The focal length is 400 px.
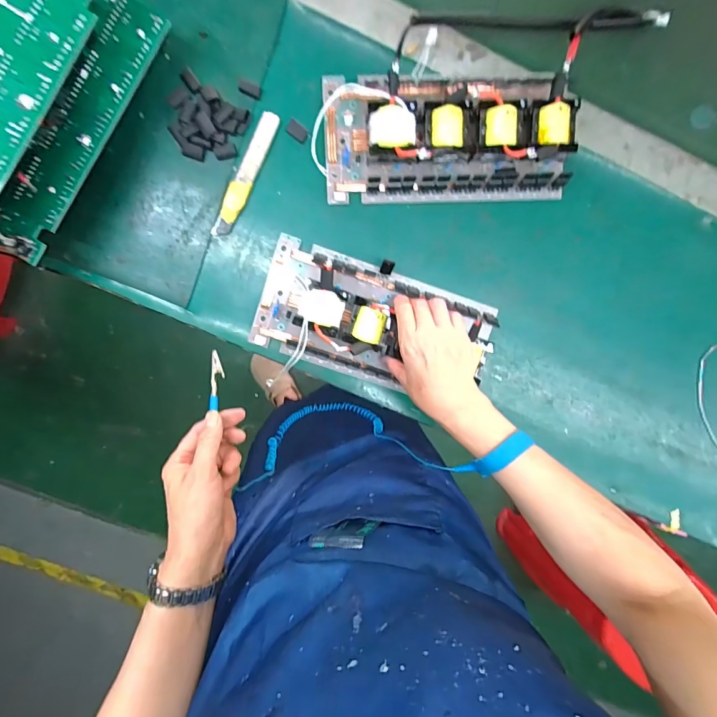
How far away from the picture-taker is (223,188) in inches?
19.05

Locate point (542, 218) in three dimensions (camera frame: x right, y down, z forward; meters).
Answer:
(0.234, -0.177, 0.510)

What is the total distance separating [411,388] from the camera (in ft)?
1.39

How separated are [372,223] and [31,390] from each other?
1.41m

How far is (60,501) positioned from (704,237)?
1809 millimetres

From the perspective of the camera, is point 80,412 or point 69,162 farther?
point 80,412

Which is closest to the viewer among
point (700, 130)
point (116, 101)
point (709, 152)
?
point (116, 101)

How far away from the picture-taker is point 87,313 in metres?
1.29

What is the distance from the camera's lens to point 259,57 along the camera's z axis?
466 millimetres

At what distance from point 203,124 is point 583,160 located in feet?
1.50

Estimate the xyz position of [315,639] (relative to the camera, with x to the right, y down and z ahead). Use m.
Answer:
(-0.027, 0.177, 0.252)

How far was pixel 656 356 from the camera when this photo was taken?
533 millimetres

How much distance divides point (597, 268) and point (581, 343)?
97 millimetres

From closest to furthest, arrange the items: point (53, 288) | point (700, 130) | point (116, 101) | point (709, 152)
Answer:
point (116, 101) < point (700, 130) < point (709, 152) < point (53, 288)

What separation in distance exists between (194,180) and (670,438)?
709 millimetres

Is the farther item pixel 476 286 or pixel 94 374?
pixel 94 374

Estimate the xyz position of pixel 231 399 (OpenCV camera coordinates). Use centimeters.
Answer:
(-40.3, 13.0, 127.3)

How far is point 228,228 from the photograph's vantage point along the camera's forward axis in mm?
490

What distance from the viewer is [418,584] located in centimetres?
27.7

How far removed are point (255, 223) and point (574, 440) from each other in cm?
50.5

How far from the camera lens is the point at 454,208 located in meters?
0.51

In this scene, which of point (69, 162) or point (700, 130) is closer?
point (69, 162)

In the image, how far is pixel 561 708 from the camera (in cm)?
17.6
